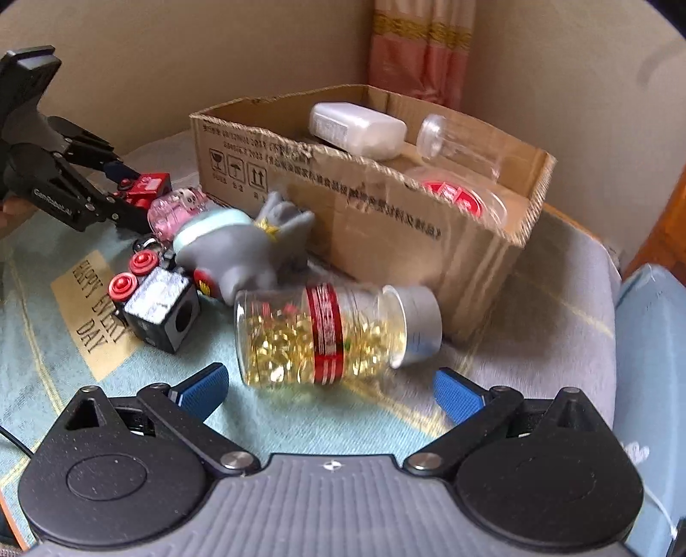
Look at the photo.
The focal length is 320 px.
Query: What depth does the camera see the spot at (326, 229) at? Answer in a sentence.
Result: The distance between the camera and the spot at (326, 229) comes out to 18.8 cm.
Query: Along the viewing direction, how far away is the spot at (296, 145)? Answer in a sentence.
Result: The z-distance from the camera to the spot at (296, 145) is 16.5 cm.
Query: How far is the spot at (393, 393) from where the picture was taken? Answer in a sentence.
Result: The estimated depth of the spot at (393, 393) from the camera is 15.6 cm.
